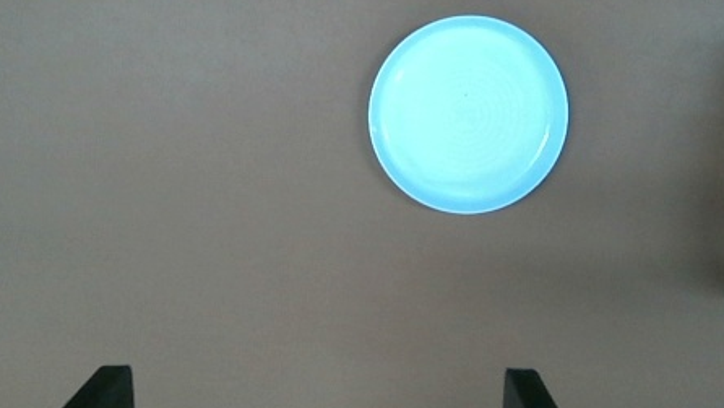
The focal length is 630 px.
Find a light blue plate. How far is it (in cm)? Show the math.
Position in the image: (469, 101)
Edges: (369, 115), (567, 115)
Size in pixels = 567 - 369 = 198 px
Real size: about 18.5 cm
Distance from the camera = focal length * real size / size in pixels = 630 * 18.5 / 198 = 58.9 cm
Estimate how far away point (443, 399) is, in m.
0.644
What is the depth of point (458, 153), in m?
0.608
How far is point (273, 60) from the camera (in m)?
0.622
